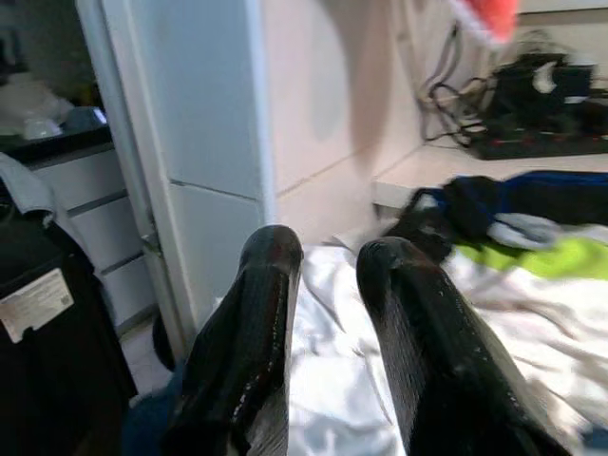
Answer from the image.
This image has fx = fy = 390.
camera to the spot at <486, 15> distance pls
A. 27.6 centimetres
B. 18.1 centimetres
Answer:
A
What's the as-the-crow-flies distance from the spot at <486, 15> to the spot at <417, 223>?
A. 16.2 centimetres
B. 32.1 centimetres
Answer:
A
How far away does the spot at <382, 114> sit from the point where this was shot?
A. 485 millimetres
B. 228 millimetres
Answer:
A
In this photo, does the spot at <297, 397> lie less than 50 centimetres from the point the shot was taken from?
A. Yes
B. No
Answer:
A
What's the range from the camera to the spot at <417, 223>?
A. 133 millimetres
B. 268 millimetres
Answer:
B
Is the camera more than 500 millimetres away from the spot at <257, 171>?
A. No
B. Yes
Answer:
A
